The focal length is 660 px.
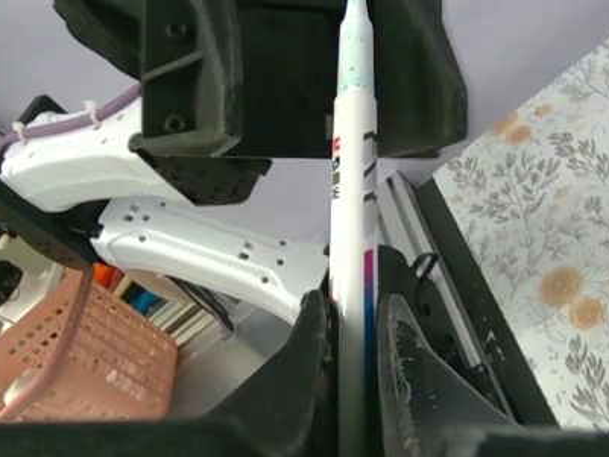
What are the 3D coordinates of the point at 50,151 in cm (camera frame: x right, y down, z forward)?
(-17.4, -5.4, 47.1)

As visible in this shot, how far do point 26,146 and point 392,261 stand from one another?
0.282 metres

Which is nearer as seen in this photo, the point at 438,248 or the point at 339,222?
the point at 339,222

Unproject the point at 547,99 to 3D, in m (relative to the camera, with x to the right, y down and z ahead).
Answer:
(0.270, -0.143, 0.704)

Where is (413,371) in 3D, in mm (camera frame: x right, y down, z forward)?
(16, 21, 95)

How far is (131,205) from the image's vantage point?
1.799ft

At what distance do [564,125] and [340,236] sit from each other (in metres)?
0.592

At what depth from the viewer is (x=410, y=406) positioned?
0.082 meters

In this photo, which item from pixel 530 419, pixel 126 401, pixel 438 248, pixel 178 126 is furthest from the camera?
pixel 126 401

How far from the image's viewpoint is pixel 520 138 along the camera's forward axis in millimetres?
697

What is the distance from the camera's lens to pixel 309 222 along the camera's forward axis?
2.801 feet

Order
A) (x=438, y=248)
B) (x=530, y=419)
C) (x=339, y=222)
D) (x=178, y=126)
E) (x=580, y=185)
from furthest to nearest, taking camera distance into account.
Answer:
(x=438, y=248), (x=580, y=185), (x=530, y=419), (x=178, y=126), (x=339, y=222)

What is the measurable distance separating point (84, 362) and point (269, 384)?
2.441 feet

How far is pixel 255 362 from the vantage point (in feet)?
2.586

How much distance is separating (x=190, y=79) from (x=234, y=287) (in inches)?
13.29

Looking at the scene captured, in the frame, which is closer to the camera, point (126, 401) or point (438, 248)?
point (438, 248)

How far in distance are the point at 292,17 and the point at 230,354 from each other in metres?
0.663

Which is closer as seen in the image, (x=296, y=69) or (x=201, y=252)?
(x=296, y=69)

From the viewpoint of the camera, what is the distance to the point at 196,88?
19.9 centimetres

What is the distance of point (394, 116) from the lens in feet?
0.610

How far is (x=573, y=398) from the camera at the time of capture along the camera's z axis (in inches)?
18.59

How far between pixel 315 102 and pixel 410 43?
5.6 cm

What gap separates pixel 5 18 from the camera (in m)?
0.678
